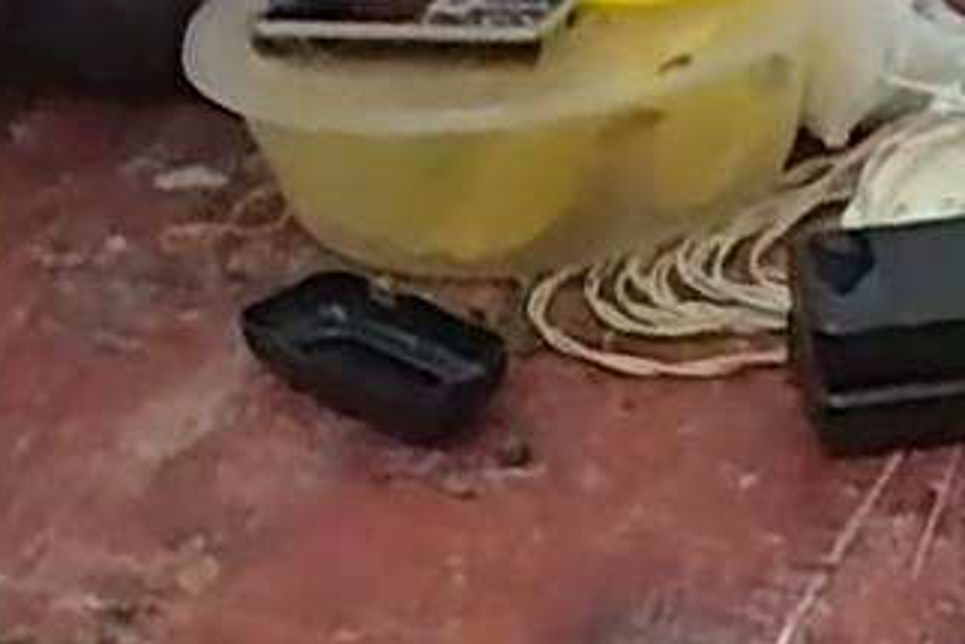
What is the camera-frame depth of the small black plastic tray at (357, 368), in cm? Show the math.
Edges: (245, 307), (485, 411)
Actual size across the line of sight ≈ 10.0 cm
Size in pixels = sqrt((485 - 245)^2 + (411 - 307)^2) = 262 px
Focal length ≈ 1830 px
Depth = focal length * actual size / size in pixels = 1830 * 10.0 / 262 = 69.8 cm
